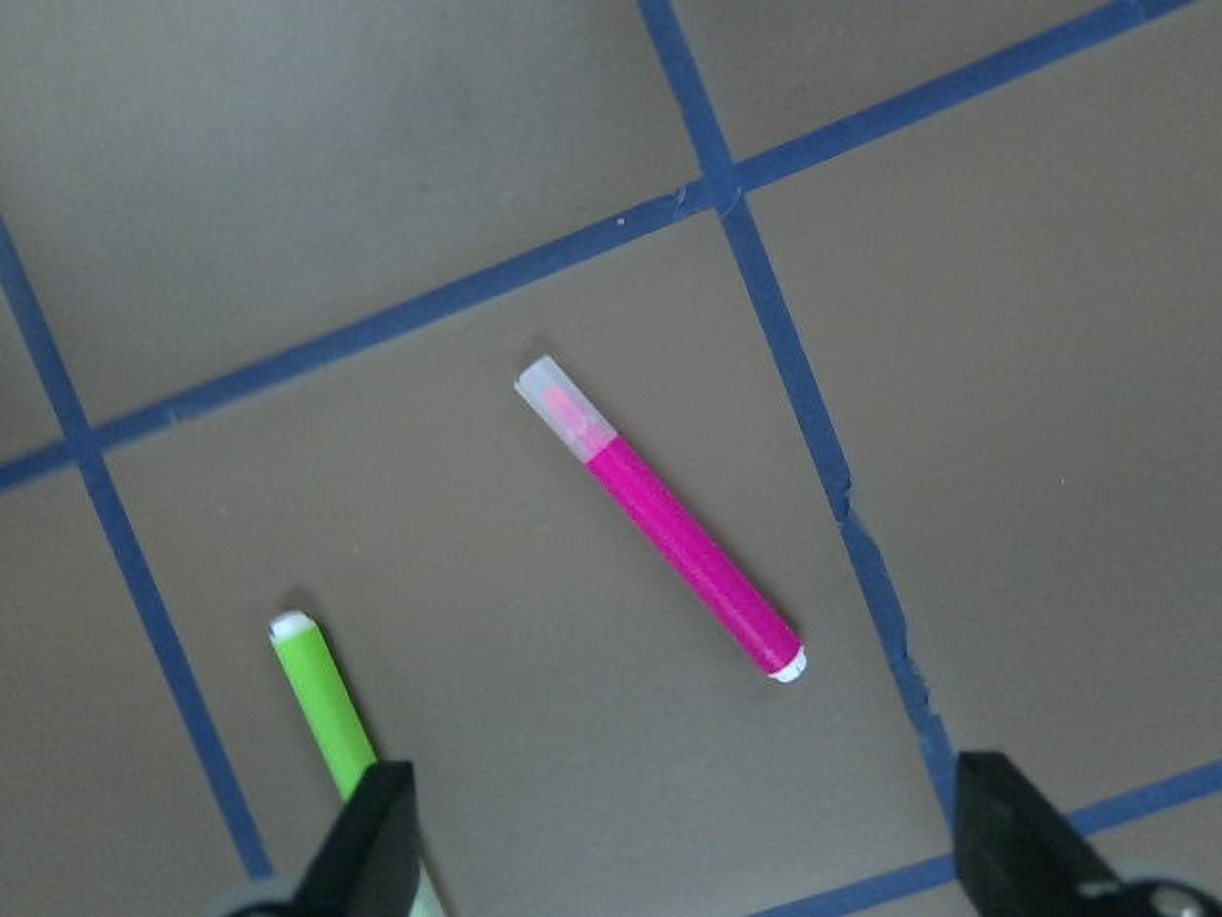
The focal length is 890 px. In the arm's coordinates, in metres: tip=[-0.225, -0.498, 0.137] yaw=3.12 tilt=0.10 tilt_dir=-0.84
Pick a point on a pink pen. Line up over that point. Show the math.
Pink pen: at (760, 631)
Where the gripper would land: (680, 613)
Gap right in the image ≈ 0.026 m
Gap up in the image ≈ -0.003 m
Image right, in the arm's axes = (cos(yaw), sin(yaw)) = (cos(3.12), sin(3.12)) = (-1.000, 0.022)
Image up, in the arm's axes = (-sin(yaw), cos(yaw)) = (-0.022, -1.000)
Move = gap right × image right + gap up × image up = 0.026 × (-1.000, 0.022) + (-0.003) × (-0.022, -1.000) = (-0.026, 0.004) m
Target = tip + move = (-0.225, -0.498) + (-0.026, 0.004) = (-0.251, -0.494) m
Length of the move = √((-0.026)² + 0.004²) = 0.026 m
Already lined up (within 0.02 m)? 0.026 ≥ 0.02, so no
